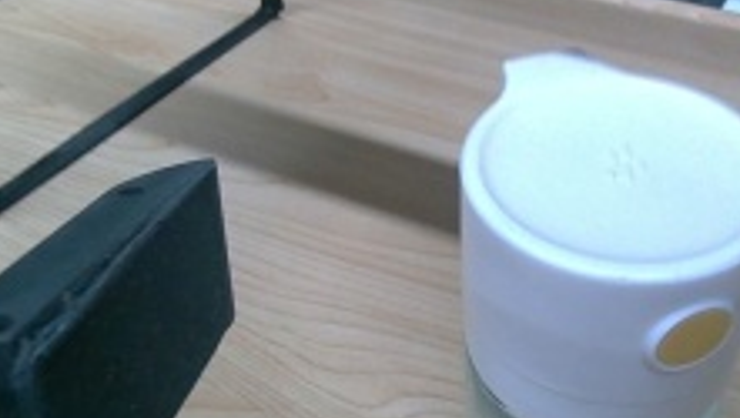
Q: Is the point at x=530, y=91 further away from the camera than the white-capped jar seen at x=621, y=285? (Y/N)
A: Y
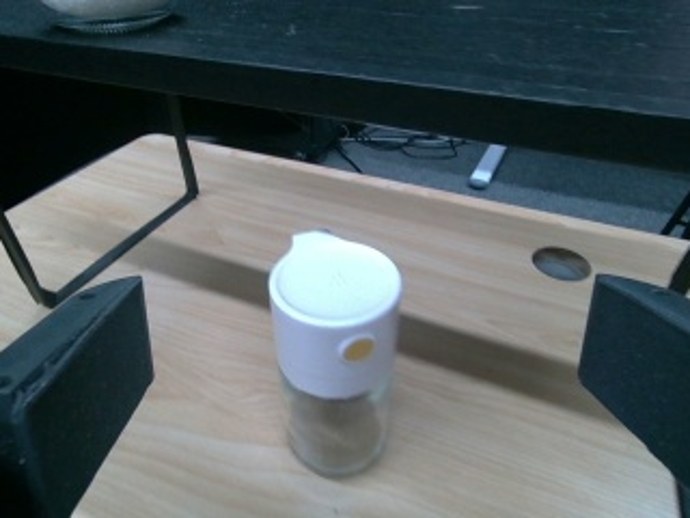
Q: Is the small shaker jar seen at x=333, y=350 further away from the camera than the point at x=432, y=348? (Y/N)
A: N
